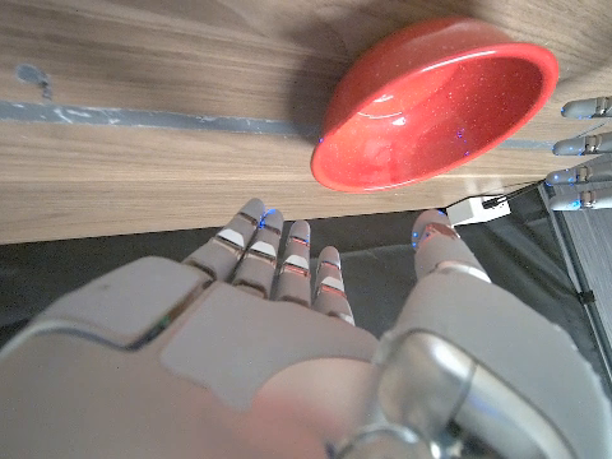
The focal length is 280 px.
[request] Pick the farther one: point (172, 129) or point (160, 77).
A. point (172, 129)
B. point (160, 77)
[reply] A. point (172, 129)
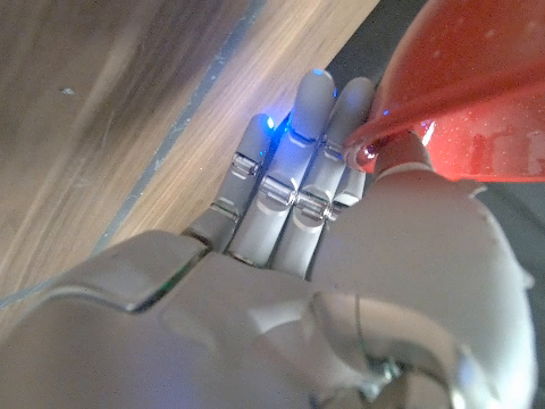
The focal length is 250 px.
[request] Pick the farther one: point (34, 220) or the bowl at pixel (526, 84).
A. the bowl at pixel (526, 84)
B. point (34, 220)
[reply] B. point (34, 220)
